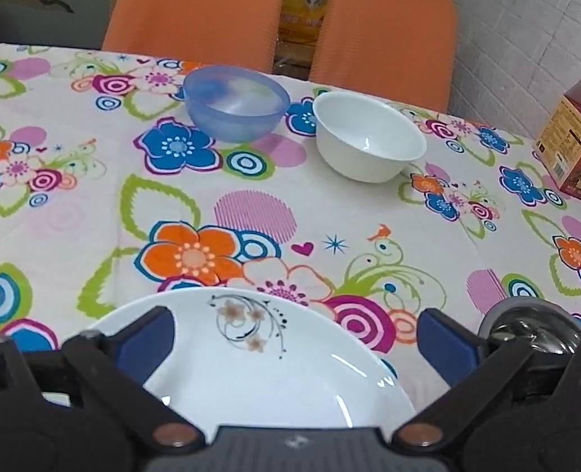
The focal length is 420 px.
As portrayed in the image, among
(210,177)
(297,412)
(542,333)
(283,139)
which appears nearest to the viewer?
(297,412)

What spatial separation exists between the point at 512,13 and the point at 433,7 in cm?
25.0

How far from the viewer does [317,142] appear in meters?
0.39

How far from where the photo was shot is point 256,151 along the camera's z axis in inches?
15.02

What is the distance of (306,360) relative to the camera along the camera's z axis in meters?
0.21

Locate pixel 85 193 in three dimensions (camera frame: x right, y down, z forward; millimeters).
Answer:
(-154, -30, 286)

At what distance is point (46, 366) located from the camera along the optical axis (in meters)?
0.08

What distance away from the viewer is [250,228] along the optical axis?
0.31 meters

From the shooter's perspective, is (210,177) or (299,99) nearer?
(210,177)

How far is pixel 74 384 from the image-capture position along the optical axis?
0.272 ft

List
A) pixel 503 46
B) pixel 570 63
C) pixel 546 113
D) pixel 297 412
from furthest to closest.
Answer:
pixel 503 46
pixel 546 113
pixel 570 63
pixel 297 412

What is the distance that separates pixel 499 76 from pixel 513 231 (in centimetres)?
76.8

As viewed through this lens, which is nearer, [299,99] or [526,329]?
[526,329]

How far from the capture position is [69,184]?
0.29 metres

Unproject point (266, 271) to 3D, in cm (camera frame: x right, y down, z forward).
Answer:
(-1.6, 2.4, 28.7)

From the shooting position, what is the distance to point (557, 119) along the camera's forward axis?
54.8 centimetres

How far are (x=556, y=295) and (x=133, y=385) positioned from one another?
1.337 feet

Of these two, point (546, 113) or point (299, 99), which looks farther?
point (546, 113)

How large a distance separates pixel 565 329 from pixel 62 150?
42.5 centimetres

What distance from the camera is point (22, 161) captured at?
0.29 meters

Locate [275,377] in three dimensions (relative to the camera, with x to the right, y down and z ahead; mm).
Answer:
(-8, 73, 209)

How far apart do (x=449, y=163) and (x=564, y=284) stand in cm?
19.9

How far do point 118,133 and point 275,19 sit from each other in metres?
0.58
